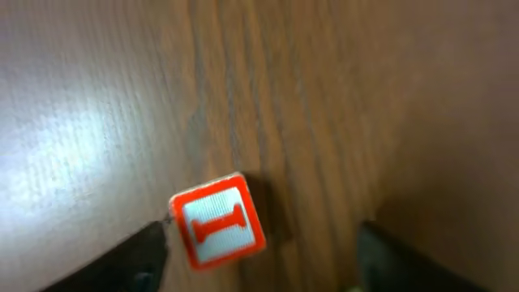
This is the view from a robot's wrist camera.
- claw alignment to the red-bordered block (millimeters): 16 left, 8 up
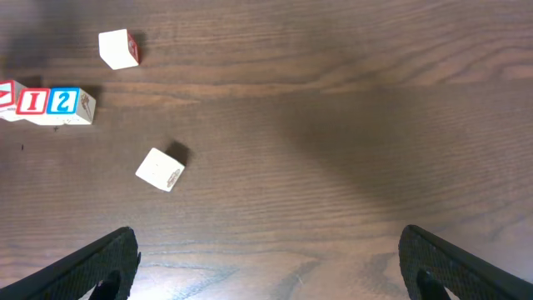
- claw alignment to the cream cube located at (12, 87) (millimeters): 259 left, 14 up
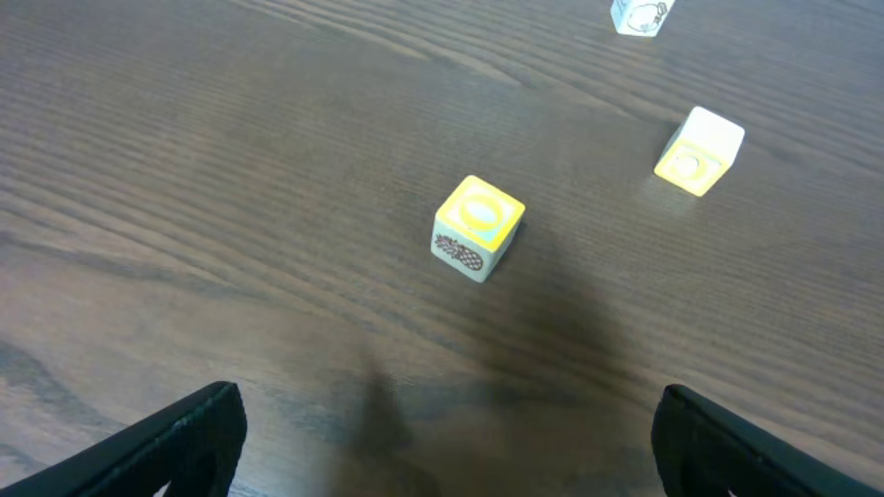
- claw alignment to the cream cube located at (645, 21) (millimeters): 141 right, 78 up
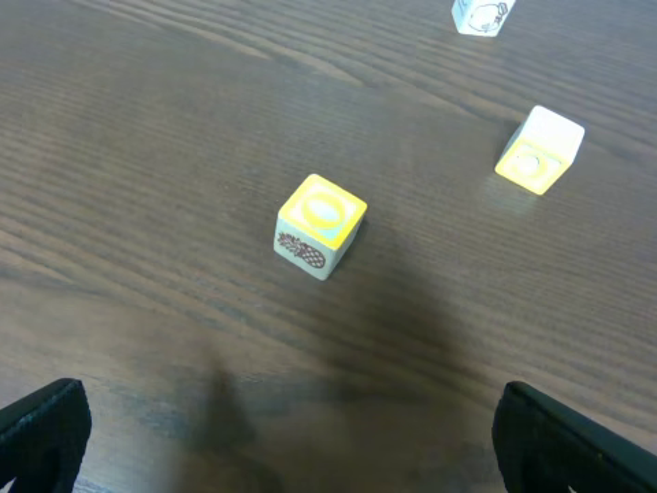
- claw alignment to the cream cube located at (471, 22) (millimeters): 132 right, 78 up
